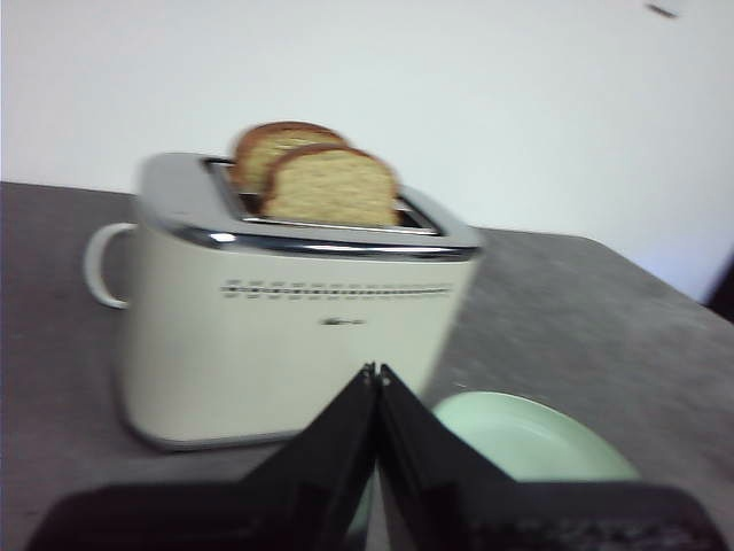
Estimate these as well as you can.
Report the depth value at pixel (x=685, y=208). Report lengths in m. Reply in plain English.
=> Seen from the camera, pixel (x=685, y=208) lies at a depth of 1.303 meters.
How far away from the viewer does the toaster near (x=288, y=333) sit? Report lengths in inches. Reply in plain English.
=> The toaster near (x=288, y=333) is at a depth of 13.4 inches.
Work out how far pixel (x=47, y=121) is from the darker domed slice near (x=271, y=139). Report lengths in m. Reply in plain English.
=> The actual distance between pixel (x=47, y=121) and the darker domed slice near (x=271, y=139) is close to 0.417 meters.
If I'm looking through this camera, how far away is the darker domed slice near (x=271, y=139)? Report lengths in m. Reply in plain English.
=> From the lens, the darker domed slice near (x=271, y=139) is about 0.386 meters away.
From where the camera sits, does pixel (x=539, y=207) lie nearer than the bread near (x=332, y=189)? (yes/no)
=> no
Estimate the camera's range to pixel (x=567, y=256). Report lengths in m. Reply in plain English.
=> Pixel (x=567, y=256) is at a depth of 1.024 meters.
